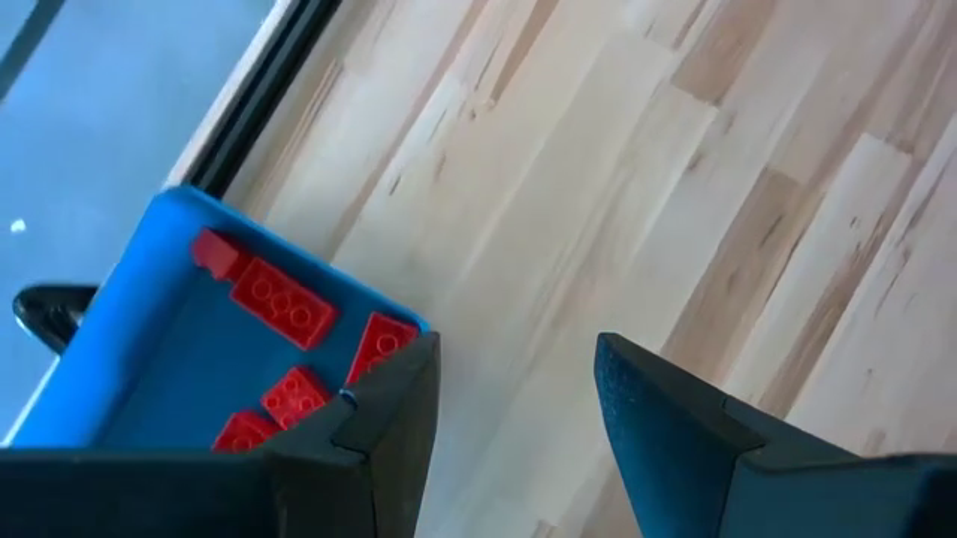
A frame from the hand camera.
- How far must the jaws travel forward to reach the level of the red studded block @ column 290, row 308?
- Around 19.1 centimetres to go.
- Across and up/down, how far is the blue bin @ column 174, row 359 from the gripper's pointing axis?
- The alignment correction needed for the blue bin @ column 174, row 359 in gripper coordinates is 22.8 centimetres to the left and 11.7 centimetres down.
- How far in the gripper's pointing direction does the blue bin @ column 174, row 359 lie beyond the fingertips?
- 20.0 centimetres or so.
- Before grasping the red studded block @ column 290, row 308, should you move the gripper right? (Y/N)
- N
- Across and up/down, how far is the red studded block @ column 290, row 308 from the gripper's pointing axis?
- Go 13.5 centimetres to the left and 7.3 centimetres down.
